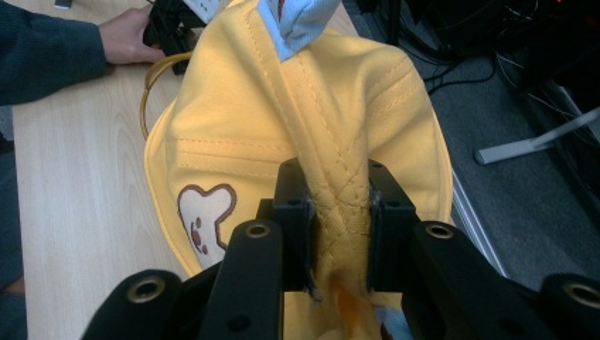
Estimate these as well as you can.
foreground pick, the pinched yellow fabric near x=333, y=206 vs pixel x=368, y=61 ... the pinched yellow fabric near x=333, y=206
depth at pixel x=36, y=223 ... 37.5 centimetres
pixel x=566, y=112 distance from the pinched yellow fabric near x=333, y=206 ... 216.0 centimetres
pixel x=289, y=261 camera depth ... 8.2 centimetres
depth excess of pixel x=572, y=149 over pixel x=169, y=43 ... 111.7 centimetres
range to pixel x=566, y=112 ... 166.1 centimetres
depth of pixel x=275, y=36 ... 9.0 centimetres
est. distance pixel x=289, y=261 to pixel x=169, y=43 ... 44.8 centimetres
